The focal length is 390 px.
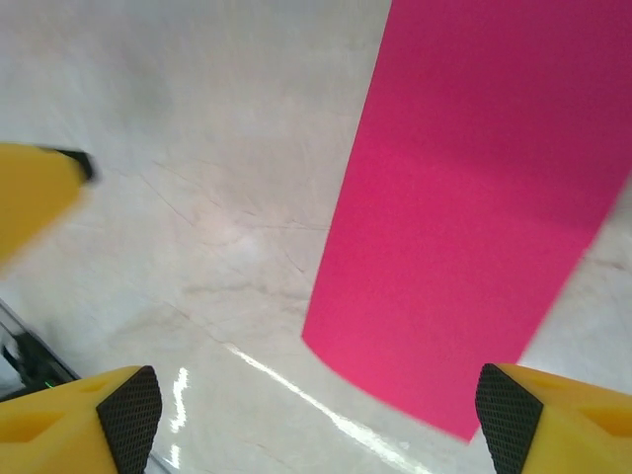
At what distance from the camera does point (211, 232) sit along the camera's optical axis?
0.234 m

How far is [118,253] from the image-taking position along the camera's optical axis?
0.299 metres

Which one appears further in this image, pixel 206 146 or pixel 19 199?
pixel 206 146

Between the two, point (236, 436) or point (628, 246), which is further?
point (236, 436)

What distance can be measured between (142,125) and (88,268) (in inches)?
5.96

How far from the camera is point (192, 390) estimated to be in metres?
0.281

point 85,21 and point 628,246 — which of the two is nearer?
point 628,246

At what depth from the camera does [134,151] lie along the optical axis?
0.853 feet

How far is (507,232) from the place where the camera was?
0.144 meters

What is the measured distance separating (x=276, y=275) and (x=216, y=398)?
11.5 cm

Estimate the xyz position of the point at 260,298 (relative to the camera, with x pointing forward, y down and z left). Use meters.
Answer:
(0.223, 0.035, 0.029)

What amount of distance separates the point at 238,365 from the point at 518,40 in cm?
22.2

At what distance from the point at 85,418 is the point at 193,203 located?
0.183 metres

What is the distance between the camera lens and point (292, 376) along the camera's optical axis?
0.728 ft

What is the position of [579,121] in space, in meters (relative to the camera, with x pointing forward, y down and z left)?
(0.125, -0.038, -0.087)

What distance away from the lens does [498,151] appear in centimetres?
14.0

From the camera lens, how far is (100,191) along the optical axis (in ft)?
0.967

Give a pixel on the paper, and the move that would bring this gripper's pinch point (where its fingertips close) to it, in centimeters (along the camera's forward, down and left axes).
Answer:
[474,218], offset (5.7, -4.3, -6.2)
